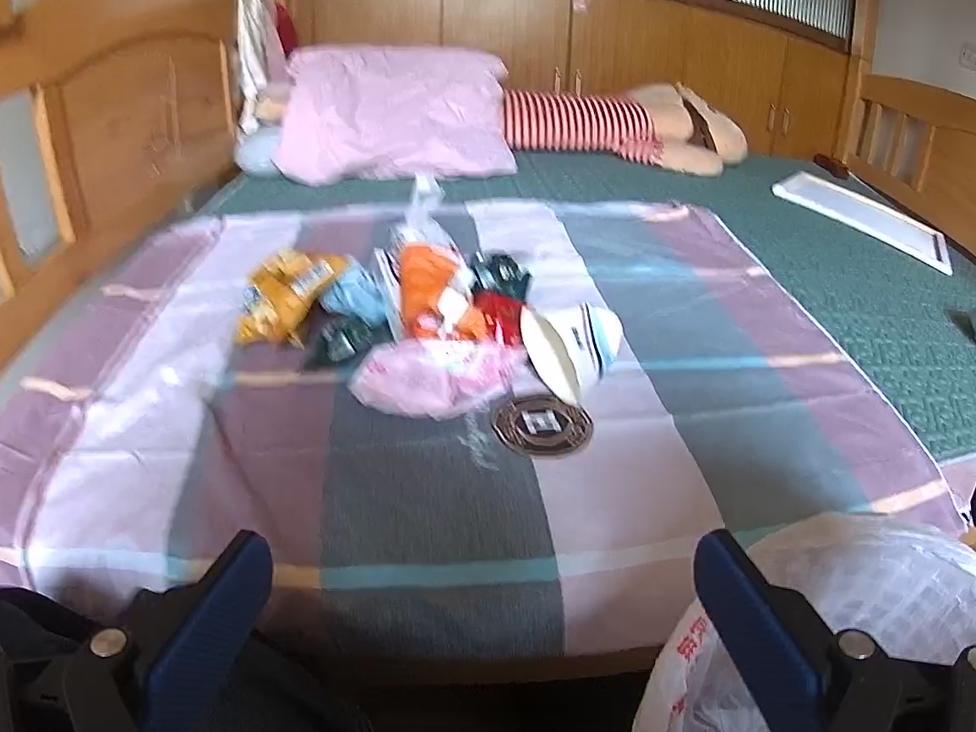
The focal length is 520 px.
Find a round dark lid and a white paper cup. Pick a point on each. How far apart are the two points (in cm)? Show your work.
Round dark lid: at (542, 426), depth ≈ 42.0 cm
White paper cup: at (570, 350), depth ≈ 43.0 cm
Difference in the image plane ≈ 6.8 cm
Depth difference = 43.0 − 42.0 = 1.0 cm
Straight-line distance = √(difference in the image plane² + depth difference²) = √(6.8² + 1.0²) = 6.9 cm
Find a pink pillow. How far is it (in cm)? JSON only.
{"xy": [393, 109], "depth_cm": 96.0}
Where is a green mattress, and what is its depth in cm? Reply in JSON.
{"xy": [841, 286], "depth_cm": 67.1}
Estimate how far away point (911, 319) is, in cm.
61.1
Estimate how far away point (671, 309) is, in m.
0.575
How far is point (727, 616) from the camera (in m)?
0.090
